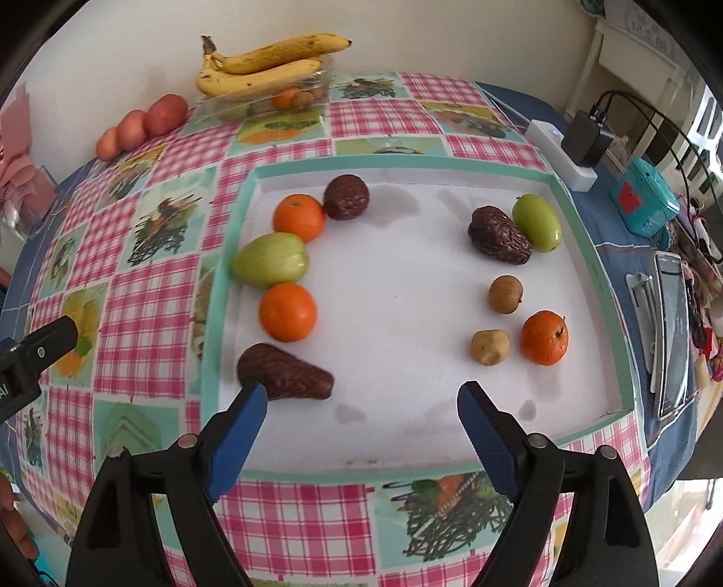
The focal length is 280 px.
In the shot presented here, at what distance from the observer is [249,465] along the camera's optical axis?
0.141 meters

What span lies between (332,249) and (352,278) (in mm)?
28

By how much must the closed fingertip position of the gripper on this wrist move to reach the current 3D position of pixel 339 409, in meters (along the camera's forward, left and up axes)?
(0.026, 0.013, -0.021)

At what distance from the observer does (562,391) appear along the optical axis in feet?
0.499

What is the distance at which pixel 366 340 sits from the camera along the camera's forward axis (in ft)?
0.559

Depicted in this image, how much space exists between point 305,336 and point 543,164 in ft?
1.032

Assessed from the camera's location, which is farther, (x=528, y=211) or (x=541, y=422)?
(x=528, y=211)

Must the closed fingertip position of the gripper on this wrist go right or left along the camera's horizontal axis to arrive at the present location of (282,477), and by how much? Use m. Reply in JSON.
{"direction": "left", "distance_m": 0.041}

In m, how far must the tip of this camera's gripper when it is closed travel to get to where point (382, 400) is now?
0.034

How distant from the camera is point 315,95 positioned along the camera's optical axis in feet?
0.888

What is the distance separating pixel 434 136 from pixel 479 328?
0.689 ft

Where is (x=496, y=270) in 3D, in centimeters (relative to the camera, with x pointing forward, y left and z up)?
(18.8, -10.2, 3.0)

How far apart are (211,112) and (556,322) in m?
0.430

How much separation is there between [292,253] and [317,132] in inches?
7.24

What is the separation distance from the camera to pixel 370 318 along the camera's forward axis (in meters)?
0.176

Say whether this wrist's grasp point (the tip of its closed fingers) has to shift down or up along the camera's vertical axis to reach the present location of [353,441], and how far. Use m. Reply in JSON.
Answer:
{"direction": "down", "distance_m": 0.039}

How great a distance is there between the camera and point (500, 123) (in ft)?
0.923

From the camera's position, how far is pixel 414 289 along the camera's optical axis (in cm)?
18.3

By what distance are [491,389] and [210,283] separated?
21.4 centimetres

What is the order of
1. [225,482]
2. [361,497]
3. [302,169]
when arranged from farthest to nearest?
[302,169]
[361,497]
[225,482]

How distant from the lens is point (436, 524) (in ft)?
0.410

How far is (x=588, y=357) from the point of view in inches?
6.30

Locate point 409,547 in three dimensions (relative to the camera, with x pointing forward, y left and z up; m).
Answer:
(0.119, -0.029, -0.141)

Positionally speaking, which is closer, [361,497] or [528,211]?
[361,497]

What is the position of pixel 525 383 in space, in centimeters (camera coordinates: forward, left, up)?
(15.6, -11.0, -4.9)

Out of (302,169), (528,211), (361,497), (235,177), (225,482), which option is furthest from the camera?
(235,177)

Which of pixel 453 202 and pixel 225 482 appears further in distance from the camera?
pixel 453 202
